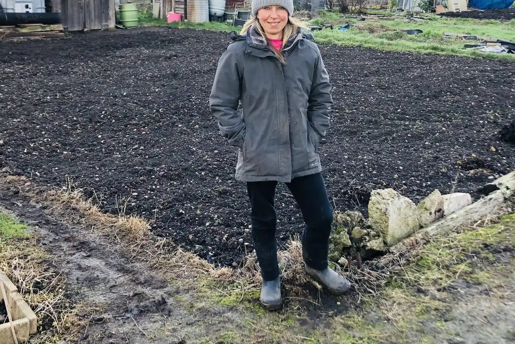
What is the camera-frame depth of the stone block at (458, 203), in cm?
414.5
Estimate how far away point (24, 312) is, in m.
2.84
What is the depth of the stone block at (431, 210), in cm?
403.1
